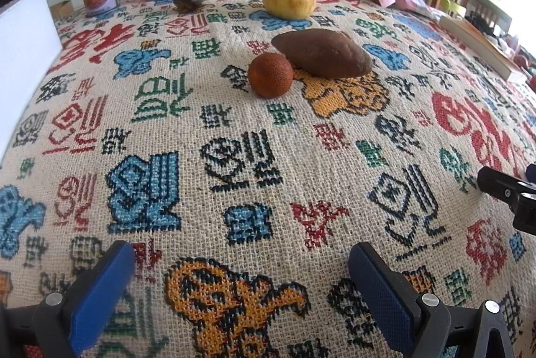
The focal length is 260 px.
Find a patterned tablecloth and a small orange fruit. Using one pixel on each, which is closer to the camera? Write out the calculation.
Patterned tablecloth: at (201, 187), depth ≈ 13.4 cm
Small orange fruit: at (269, 74), depth ≈ 15.9 cm
Comparison: 13.4 < 15.9
Answer: patterned tablecloth
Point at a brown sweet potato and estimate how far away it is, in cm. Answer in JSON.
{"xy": [323, 53], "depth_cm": 17.2}
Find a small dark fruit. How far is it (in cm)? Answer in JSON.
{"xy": [188, 0], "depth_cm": 27.9}
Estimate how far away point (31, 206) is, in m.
0.12
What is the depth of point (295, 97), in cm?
17.6
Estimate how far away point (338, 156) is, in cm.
14.5
